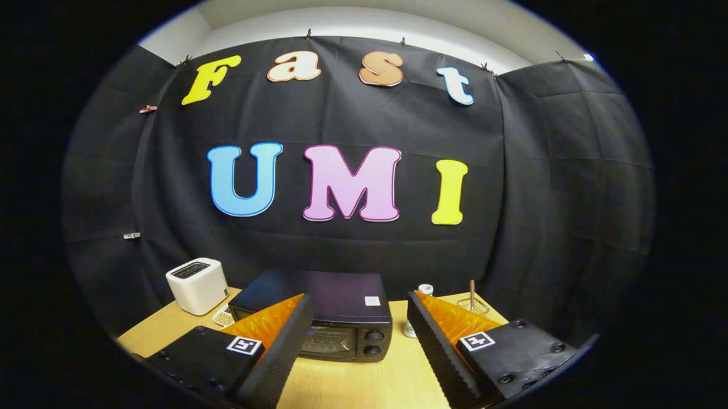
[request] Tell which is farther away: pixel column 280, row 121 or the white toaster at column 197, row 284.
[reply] pixel column 280, row 121
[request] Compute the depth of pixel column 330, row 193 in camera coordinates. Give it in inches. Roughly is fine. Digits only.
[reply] 31
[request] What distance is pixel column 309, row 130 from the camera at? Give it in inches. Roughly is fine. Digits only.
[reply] 30
